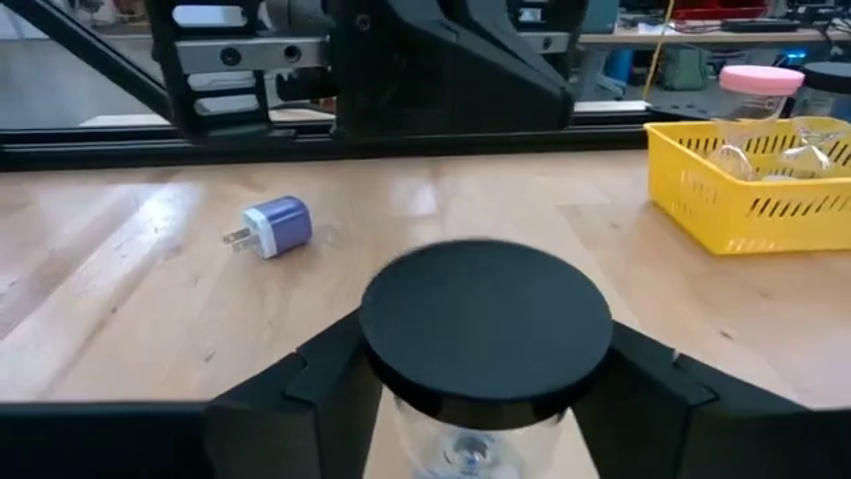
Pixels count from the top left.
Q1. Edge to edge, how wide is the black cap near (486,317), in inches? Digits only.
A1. 1.7

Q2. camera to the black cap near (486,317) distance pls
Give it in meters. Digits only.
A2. 0.078

